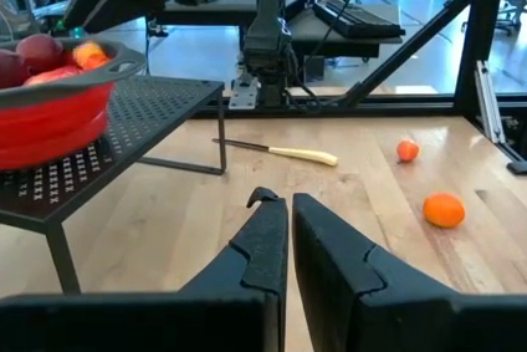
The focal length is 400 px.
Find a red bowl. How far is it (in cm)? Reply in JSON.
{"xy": [3, 128], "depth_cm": 28.9}
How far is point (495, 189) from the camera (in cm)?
52.6
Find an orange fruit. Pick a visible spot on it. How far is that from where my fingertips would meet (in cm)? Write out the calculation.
Where the fingertips would meet: at (285, 207), depth: about 11.0 cm
Orange fruit: at (445, 213), depth: about 45.0 cm
Ahead = object depth - fingertip depth = 45.0 - 11.0 = 34.0 cm
Right of the fingertips: about 21.2 cm
Down from the fingertips: about 6.6 cm
Distance = sqrt(ahead^2 + right^2 + down^2) = sqrt(34.0^2 + 21.2^2 + 6.6^2) = 40.6 cm
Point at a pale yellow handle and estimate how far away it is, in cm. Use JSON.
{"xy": [312, 156], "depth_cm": 60.5}
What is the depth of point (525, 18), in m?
4.627
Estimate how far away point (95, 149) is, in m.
0.367
